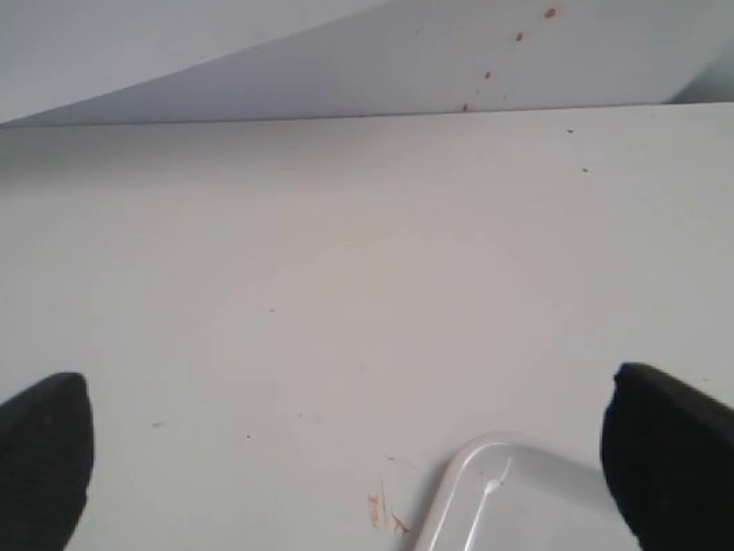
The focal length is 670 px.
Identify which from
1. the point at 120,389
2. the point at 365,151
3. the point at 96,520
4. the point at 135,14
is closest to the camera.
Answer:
the point at 96,520

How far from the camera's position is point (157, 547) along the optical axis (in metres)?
0.271

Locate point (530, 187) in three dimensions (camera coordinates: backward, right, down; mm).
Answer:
(-458, 109, -59)

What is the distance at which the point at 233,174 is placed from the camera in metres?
0.470

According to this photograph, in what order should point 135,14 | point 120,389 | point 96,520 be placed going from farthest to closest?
point 135,14
point 120,389
point 96,520

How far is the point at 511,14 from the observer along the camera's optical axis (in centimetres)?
47.4

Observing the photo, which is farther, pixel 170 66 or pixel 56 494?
pixel 170 66

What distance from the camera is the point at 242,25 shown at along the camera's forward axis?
1.298 feet

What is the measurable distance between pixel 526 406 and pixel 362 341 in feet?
0.284

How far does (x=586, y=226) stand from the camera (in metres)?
0.425

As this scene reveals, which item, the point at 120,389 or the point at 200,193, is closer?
the point at 120,389

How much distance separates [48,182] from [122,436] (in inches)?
9.18

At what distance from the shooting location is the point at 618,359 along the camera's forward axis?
345 mm

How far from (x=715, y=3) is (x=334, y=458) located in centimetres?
41.4

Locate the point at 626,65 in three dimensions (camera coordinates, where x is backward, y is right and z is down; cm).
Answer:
(-51.3, 19.3, -15.7)

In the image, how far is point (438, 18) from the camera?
1.549 ft

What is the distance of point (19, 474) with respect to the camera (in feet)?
0.309

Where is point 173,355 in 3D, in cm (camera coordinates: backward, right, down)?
(-34.6, -10.0, 4.1)

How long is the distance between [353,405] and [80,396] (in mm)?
219

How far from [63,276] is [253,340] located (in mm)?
129

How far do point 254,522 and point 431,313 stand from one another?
5.74 inches

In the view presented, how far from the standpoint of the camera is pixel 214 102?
513mm
